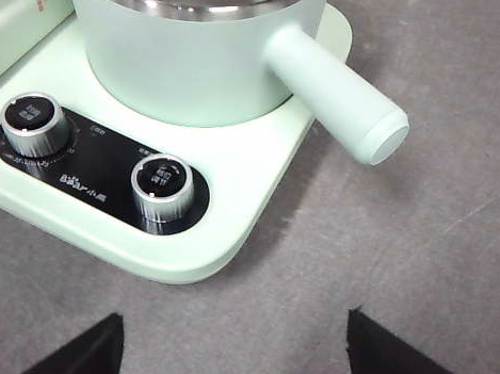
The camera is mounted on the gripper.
Q1. If a hook dragged the handle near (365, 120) horizontally until it reached the nearer side edge of the picture, would it move right or left?
A. right
B. left
A1. A

Q2. Which way should a virtual pan shift the view, right or left, so that the handle drifts toward the centre?
A. left
B. right
A2. B

